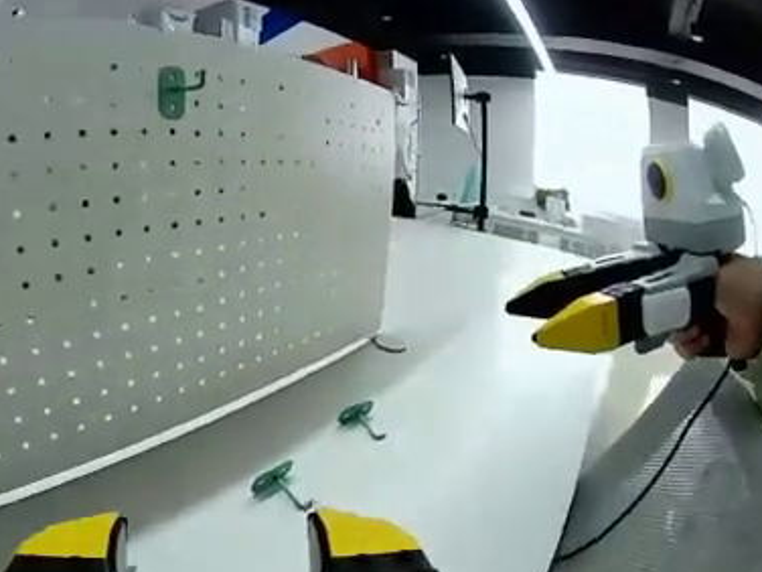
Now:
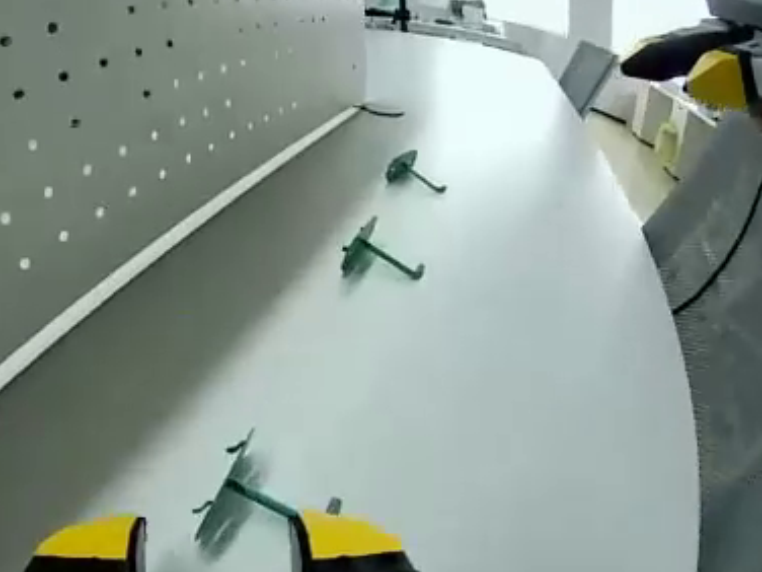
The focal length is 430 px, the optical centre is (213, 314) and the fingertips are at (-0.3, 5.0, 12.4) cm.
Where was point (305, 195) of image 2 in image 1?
[287, 417]
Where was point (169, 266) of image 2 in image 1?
[168, 449]
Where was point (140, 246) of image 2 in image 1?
[153, 432]
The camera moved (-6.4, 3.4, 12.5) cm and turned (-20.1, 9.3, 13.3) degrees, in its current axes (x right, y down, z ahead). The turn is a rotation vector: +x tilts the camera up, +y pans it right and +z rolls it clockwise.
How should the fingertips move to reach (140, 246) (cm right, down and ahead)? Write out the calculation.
Match in image 1: (153, 432)
Lens distortion: too large to triangulate
Estimated depth: about 25.8 cm
Right of the camera: about -4.5 cm
Down from the camera: about -4.2 cm
Offset = (right, down, depth) - fingertips = (-4.5, -4.2, 25.8) - (-0.3, 5.0, 12.4) = (-4.2, -9.2, 13.4) cm
Between the fingers? no
